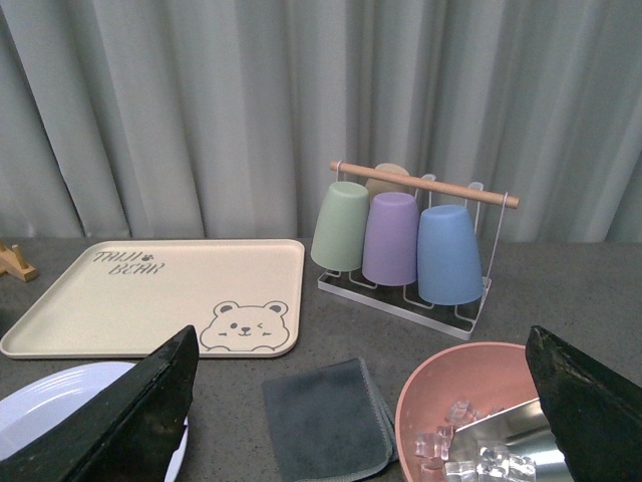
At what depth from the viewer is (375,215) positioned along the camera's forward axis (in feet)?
1.67

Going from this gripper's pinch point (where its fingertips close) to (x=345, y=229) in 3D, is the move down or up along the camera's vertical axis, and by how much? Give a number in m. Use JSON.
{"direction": "up", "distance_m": 0.044}

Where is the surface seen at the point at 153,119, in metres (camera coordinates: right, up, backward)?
(-0.266, 0.200, -0.630)

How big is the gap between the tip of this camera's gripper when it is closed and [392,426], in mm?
349

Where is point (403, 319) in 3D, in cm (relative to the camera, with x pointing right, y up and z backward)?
(11.4, -10.3, -55.5)

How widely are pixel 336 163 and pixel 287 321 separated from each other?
23.5 cm

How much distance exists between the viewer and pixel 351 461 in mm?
372

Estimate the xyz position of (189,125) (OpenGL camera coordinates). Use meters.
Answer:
(-0.221, 0.202, -0.665)

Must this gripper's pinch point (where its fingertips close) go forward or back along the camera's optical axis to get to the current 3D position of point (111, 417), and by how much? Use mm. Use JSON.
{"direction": "back", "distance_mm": 32}

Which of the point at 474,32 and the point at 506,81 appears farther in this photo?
the point at 506,81

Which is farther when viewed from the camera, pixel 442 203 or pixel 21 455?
pixel 442 203

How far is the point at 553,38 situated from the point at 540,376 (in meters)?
0.67

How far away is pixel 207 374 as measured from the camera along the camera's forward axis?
47.7 cm

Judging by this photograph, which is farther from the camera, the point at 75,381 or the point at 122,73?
the point at 122,73

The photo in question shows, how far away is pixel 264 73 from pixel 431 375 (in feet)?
1.61

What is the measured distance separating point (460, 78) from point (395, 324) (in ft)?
1.32

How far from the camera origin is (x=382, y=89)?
658mm

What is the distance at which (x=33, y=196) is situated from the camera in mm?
716

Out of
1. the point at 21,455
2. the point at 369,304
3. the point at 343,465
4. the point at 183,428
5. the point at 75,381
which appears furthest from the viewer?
the point at 369,304

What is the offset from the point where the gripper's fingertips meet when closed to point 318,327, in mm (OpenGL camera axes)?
(-12, -89, -443)

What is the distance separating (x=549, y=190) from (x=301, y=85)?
0.46 metres

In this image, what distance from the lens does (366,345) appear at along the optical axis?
513 millimetres

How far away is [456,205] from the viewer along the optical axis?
53.1cm

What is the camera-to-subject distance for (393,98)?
65.3 centimetres

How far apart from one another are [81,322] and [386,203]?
17.78 inches

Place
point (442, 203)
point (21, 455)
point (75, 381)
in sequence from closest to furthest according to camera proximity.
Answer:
1. point (21, 455)
2. point (75, 381)
3. point (442, 203)

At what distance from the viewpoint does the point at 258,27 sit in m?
0.57
